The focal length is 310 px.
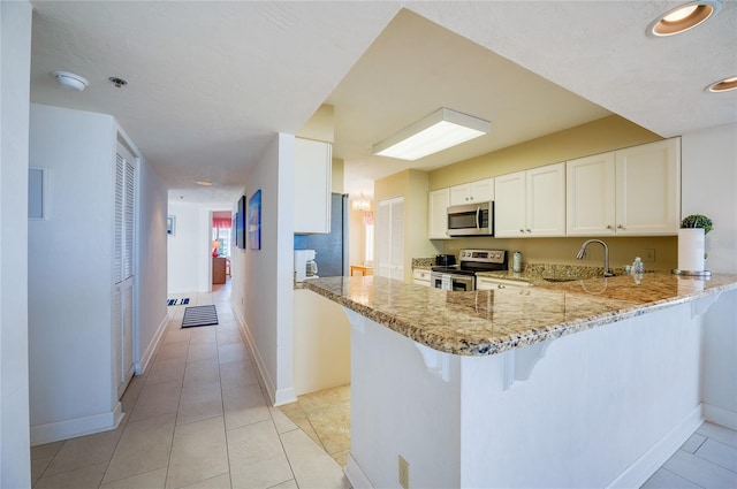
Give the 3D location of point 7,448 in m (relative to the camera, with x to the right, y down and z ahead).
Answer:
(-1.15, 0.65, 1.00)

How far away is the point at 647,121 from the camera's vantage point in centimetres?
210

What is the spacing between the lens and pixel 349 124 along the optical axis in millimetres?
3039

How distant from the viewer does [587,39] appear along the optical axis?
4.04 feet

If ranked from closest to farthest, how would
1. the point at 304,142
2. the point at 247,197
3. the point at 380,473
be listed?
the point at 380,473
the point at 304,142
the point at 247,197

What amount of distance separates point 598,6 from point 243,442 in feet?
9.04

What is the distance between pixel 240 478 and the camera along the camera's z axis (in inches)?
66.0

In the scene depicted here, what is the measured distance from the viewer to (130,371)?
9.22 ft

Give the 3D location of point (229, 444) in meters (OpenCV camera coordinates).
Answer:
(-0.87, 1.26, 1.96)

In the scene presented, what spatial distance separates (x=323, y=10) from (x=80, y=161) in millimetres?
1960

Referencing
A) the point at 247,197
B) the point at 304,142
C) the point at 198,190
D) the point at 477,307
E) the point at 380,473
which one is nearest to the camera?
the point at 477,307

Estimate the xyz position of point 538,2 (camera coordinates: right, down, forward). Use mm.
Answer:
(568, -808, 1045)

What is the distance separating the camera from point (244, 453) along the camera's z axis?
1.88 m

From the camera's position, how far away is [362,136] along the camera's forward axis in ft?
11.0

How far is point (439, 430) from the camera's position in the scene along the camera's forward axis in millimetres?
1012

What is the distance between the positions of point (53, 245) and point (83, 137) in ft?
2.34

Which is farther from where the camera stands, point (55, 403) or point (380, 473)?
point (55, 403)

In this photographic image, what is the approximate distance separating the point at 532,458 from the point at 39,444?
2.78 meters

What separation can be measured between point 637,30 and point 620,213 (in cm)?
202

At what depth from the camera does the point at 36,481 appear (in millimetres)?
1634

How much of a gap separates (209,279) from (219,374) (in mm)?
5542

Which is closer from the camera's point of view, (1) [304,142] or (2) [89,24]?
(2) [89,24]

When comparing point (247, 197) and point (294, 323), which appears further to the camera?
point (247, 197)
